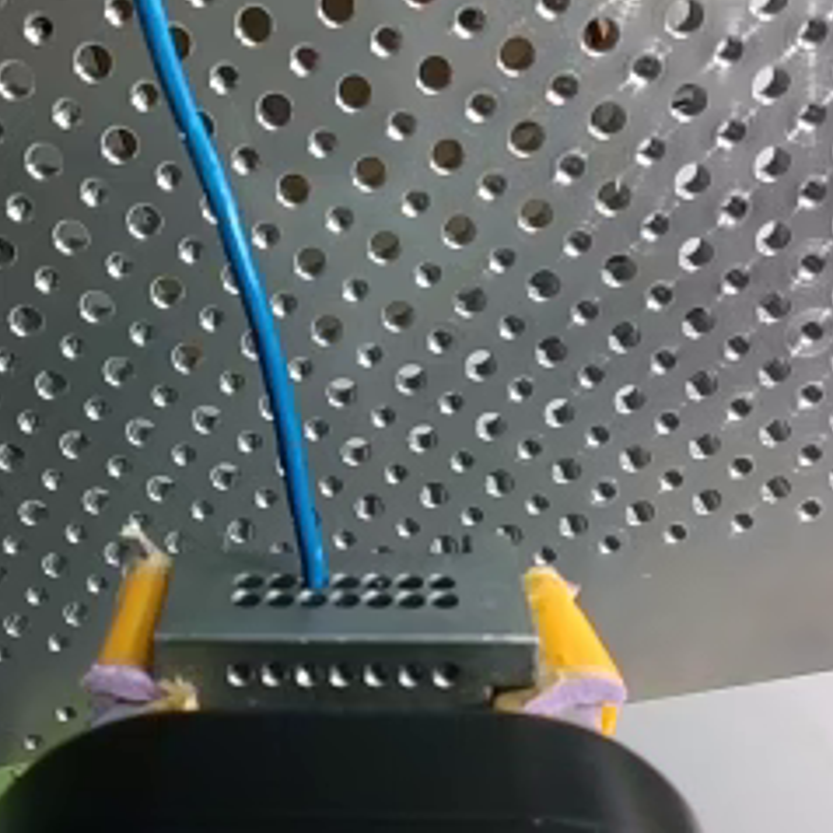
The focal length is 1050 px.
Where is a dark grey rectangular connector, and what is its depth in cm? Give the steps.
Location: (414, 638)
Edge pixels: (159, 630), (530, 630)
Size in pixels = 530 - 159 = 371 px
Physical size ≈ 4.0 cm
Depth = focal length × physical size / size in pixels = 1050 × 4.0 / 371 = 11.3 cm
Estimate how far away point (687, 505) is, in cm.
31.8
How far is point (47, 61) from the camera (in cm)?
25.4
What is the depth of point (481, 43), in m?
0.252
